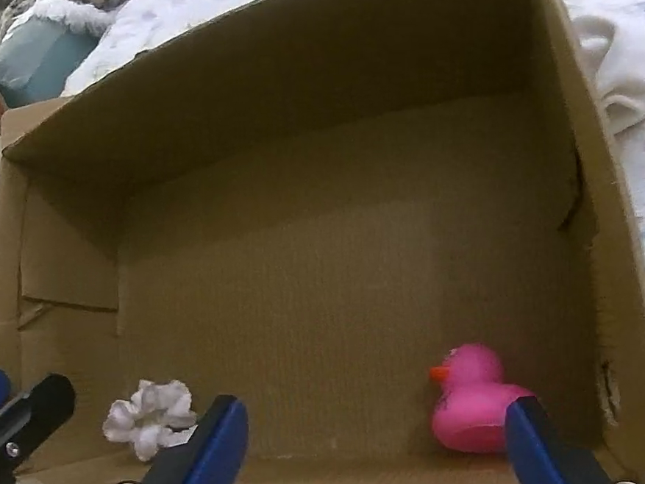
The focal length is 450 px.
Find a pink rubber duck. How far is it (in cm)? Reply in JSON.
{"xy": [476, 400], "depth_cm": 16.4}
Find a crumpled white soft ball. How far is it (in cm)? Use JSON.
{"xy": [150, 413], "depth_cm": 21.0}
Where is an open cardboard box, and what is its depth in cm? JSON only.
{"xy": [310, 21], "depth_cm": 15.1}
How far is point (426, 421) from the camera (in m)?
0.198
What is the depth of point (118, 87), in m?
0.164
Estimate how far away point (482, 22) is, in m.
0.156
